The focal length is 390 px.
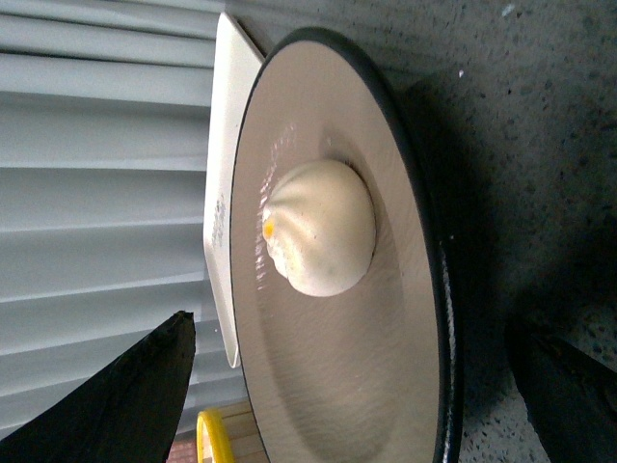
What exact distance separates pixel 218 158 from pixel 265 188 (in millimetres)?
329

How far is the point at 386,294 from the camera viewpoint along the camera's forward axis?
15.5 centimetres

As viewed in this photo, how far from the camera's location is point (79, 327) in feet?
2.477

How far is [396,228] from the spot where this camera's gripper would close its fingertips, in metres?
0.033

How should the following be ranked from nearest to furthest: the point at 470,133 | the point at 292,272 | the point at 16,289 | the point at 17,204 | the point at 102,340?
the point at 470,133
the point at 292,272
the point at 17,204
the point at 16,289
the point at 102,340

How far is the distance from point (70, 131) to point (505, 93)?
0.577m

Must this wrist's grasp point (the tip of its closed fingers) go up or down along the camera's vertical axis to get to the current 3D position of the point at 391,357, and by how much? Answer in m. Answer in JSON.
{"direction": "down", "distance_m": 0.026}

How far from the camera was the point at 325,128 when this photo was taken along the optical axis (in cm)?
16.8

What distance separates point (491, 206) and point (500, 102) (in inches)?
1.31

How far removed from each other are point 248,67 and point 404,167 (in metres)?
0.325

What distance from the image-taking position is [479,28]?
0.127 metres

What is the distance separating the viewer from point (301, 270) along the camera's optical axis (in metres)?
0.150

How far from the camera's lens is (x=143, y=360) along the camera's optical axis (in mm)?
78

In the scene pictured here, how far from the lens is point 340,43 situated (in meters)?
0.118

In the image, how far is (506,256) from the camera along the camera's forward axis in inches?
4.85

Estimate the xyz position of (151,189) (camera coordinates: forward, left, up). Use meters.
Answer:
(0.649, 0.266, 0.079)

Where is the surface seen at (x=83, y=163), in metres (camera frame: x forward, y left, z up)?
(0.549, 0.325, 0.105)

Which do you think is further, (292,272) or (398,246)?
(292,272)

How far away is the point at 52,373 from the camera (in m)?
0.809

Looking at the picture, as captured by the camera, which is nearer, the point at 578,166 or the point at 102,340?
the point at 578,166

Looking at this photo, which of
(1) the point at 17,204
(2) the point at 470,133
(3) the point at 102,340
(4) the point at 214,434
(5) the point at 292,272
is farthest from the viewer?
(3) the point at 102,340

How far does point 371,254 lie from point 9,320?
798mm

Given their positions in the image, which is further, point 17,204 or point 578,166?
point 17,204

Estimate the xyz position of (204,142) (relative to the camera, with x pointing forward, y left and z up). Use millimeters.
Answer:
(605, 164, 149)

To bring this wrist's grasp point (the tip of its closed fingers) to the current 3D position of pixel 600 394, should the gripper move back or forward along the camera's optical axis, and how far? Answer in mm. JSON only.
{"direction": "back", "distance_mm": 31}

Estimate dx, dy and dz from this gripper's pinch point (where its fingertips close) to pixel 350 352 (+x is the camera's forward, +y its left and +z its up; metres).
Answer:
(0.086, -0.012, -0.034)

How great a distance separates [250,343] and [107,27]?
43.9 cm
